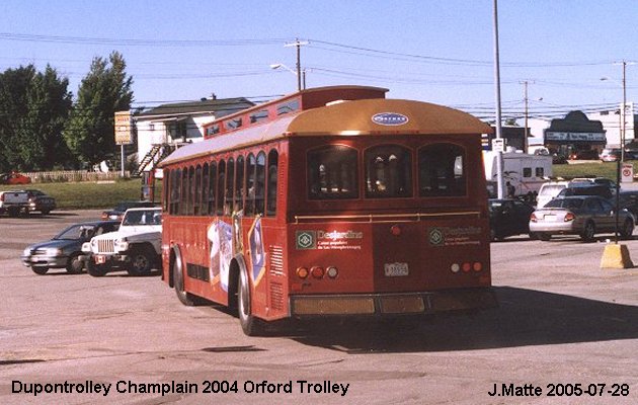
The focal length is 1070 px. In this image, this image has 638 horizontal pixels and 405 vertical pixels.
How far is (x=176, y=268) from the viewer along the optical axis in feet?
66.6

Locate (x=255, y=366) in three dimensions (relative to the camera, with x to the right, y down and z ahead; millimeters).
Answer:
(-699, 1807, 11875)

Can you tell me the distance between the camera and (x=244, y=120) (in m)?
16.5

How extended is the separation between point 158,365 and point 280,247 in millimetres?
2023

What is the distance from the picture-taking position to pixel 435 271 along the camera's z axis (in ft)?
42.4

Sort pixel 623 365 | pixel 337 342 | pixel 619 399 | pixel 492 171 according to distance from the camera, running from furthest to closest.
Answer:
pixel 492 171 → pixel 337 342 → pixel 623 365 → pixel 619 399

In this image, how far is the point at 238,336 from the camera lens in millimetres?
14781

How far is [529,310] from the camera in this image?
16844 millimetres

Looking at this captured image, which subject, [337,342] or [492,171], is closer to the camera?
[337,342]

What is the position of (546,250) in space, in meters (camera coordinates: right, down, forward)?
(6.54, 1.38, 30.92)

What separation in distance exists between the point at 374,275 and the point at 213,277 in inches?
188

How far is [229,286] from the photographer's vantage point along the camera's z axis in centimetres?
1556

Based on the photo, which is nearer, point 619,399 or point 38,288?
point 619,399

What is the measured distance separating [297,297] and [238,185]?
116 inches

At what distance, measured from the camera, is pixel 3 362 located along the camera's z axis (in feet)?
41.7

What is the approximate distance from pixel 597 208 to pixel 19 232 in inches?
1298

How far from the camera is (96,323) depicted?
17.4 metres

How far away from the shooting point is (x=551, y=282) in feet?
70.3

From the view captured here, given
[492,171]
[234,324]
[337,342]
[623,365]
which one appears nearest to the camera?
[623,365]

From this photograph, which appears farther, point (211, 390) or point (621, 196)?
point (621, 196)

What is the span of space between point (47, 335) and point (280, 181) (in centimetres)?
500

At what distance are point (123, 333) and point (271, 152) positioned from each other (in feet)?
13.3

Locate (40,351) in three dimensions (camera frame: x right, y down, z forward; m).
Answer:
(-3.58, 1.91, 13.78)
